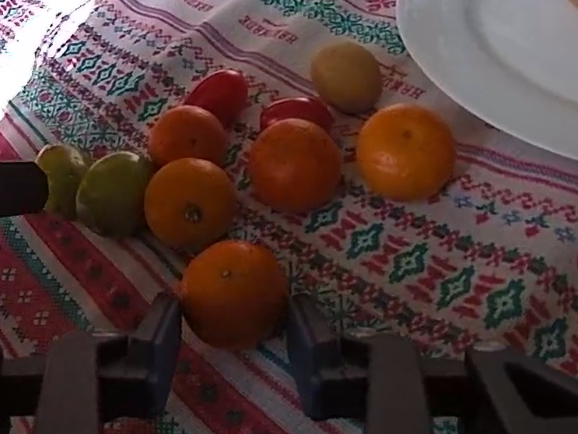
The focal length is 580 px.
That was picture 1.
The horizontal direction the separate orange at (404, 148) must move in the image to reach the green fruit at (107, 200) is left.
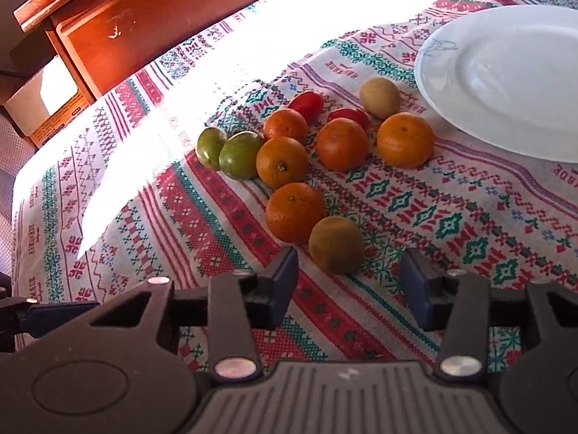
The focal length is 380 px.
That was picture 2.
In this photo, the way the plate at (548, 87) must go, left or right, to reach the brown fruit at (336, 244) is left.
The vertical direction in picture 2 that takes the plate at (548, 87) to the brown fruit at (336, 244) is down.
